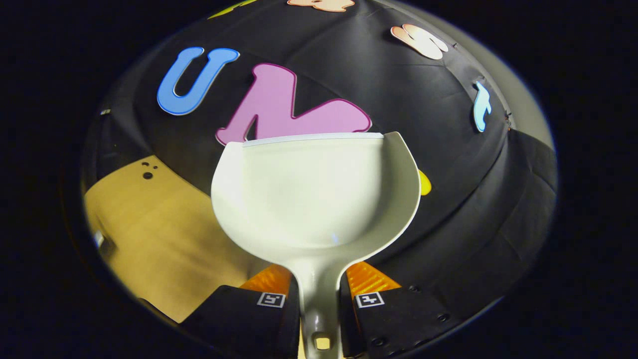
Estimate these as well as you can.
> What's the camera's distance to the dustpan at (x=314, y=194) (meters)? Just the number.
0.155
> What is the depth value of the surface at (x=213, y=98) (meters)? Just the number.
0.291
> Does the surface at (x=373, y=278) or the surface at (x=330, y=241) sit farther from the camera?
surface at (x=330, y=241)
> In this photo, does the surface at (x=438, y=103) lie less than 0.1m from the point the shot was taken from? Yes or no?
no
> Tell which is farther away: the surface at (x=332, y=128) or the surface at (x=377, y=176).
surface at (x=332, y=128)
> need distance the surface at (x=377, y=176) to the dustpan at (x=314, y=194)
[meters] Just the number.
0.069
